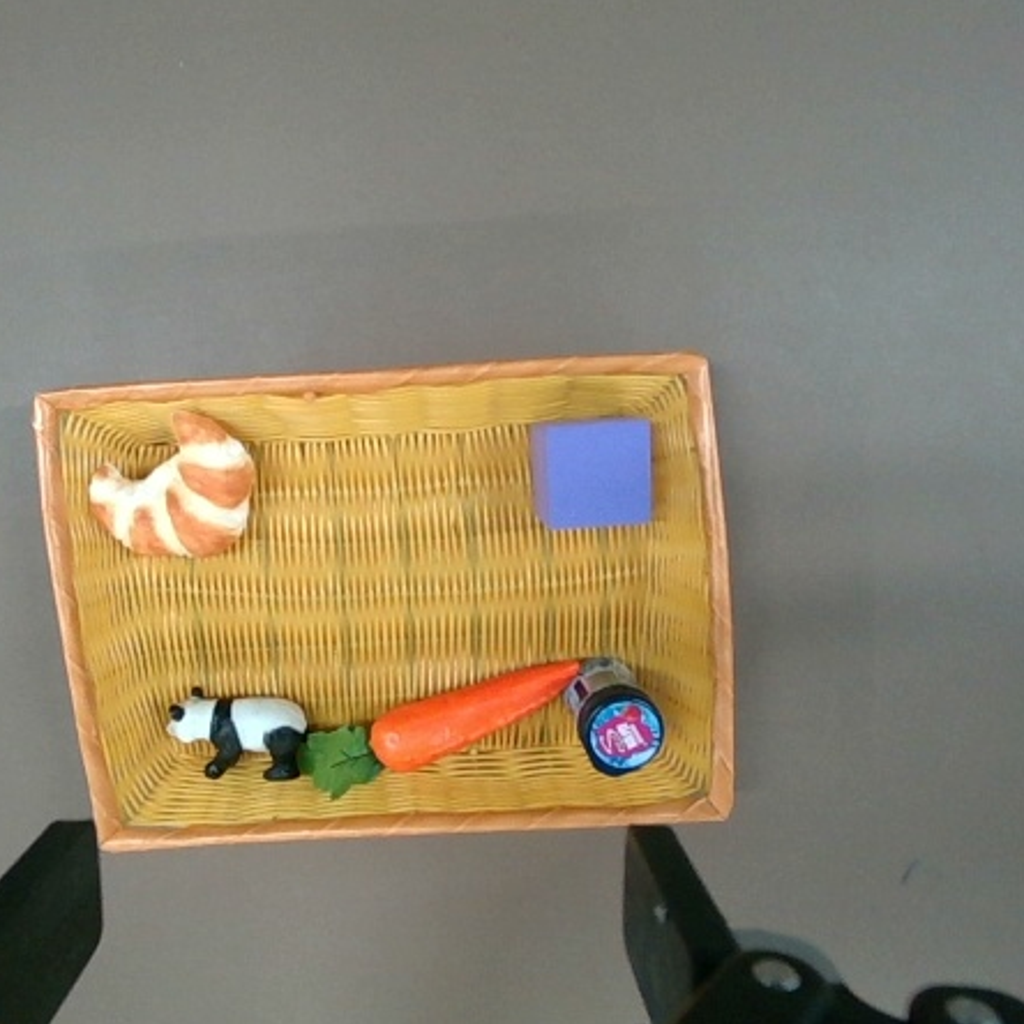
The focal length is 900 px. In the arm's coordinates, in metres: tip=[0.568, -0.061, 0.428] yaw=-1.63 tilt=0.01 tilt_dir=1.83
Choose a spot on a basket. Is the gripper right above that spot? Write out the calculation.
Basket: at (397, 575)
Spot straight below the gripper: (409, 575)
Error right in the picture ≈ -0.008 m
Error up in the picture ≈ 0.000 m
Picture right, in the arm's axes = (cos(yaw), sin(yaw)) = (cos(-1.63), sin(-1.63)) = (-0.059, -0.998)
Picture up, in the arm's axes = (-sin(yaw), cos(yaw)) = (0.998, -0.059)
Move = error right × picture right + error up × picture up = -0.008 × (-0.059, -0.998) + 0.000 × (0.998, -0.059) = (0.000, 0.008) m
New position = tip + move = (0.568, -0.061) + (0.000, 0.008) = (0.568, -0.053) m
Distance to move = √(0.000² + 0.008²) = 0.008 m
Lined up (within 0.02 m)? 0.008 < 0.02, so yes
